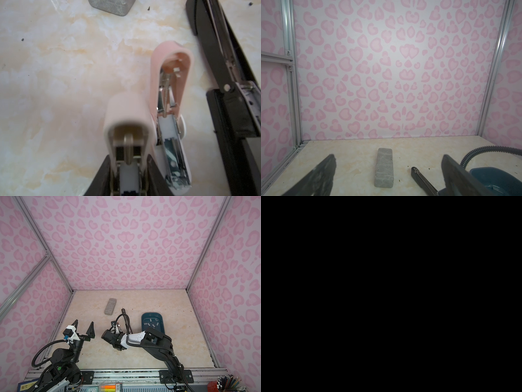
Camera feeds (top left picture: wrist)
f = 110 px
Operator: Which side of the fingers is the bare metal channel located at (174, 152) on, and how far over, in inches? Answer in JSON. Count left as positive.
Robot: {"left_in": -1.6}
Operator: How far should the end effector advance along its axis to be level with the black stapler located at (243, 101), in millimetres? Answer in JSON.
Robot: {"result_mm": 18}
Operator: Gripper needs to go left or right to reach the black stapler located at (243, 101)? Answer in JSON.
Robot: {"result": "right"}
